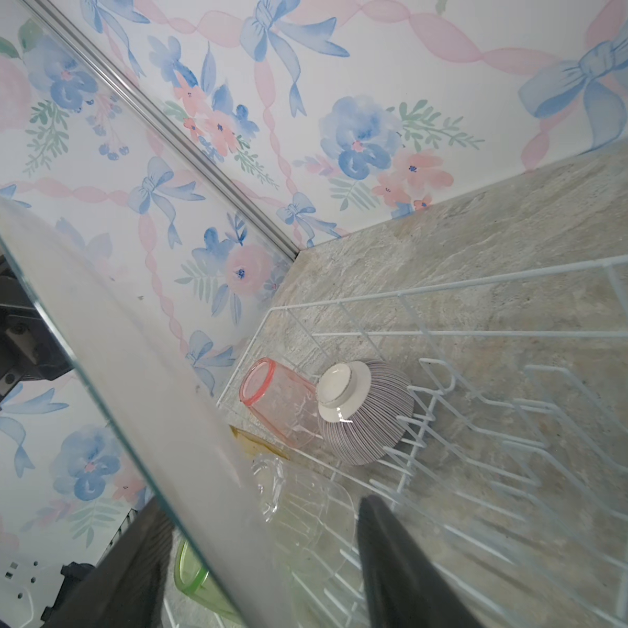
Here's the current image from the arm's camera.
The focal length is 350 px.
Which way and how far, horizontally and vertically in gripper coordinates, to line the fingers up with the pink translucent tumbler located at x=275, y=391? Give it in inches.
0.7 inches right, 7.0 inches down
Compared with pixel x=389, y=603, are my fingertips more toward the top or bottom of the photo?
top
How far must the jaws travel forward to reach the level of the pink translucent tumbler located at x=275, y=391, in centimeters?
27.2 centimeters
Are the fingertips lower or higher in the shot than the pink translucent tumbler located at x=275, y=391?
lower
